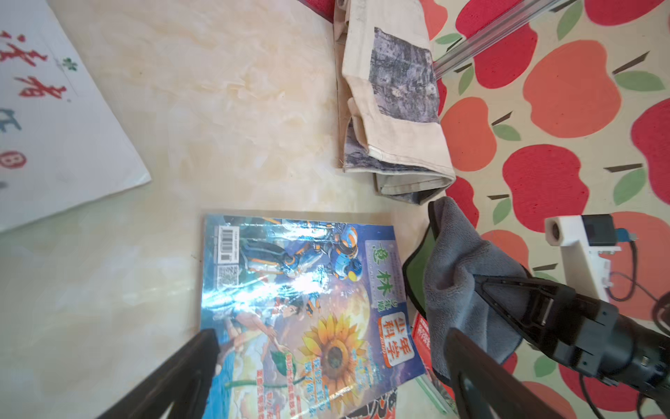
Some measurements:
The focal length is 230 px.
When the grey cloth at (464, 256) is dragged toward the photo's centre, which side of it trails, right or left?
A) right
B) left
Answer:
A
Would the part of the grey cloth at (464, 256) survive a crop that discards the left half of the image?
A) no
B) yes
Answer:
B
